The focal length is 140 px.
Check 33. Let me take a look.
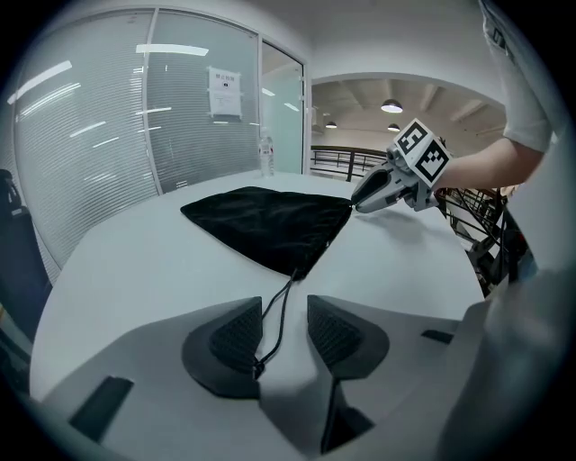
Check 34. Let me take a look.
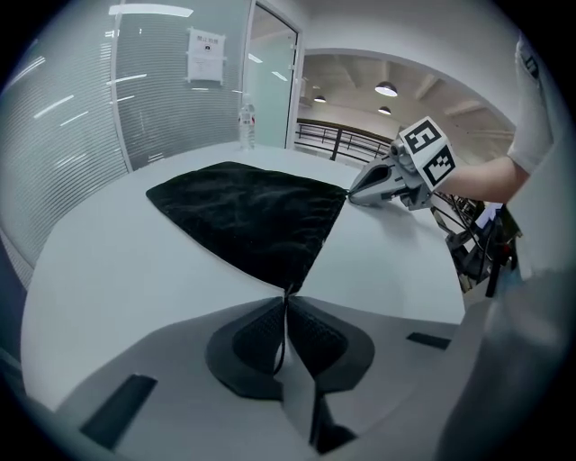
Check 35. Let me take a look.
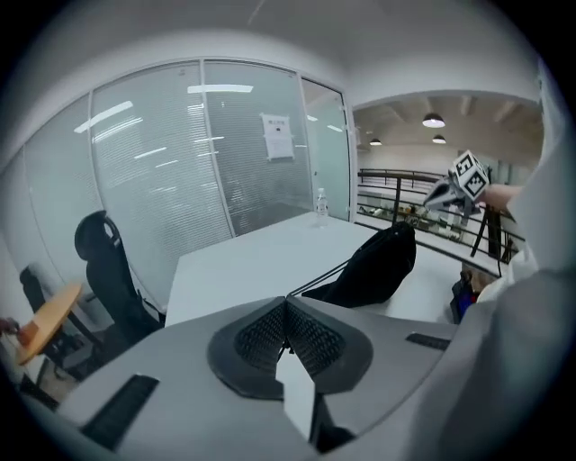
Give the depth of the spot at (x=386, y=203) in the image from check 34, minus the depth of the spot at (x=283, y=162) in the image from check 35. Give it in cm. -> -111.2
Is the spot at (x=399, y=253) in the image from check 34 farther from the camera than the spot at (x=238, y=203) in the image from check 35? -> no
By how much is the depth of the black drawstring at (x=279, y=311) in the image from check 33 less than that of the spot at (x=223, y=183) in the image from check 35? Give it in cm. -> 102.3
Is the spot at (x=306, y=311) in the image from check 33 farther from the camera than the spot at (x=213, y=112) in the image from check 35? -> no
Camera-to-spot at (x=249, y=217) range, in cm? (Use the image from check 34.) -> 17.4
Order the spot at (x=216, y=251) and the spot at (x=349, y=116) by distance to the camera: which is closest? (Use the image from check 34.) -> spot at (x=216, y=251)
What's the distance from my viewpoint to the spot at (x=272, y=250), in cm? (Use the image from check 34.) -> 14.1
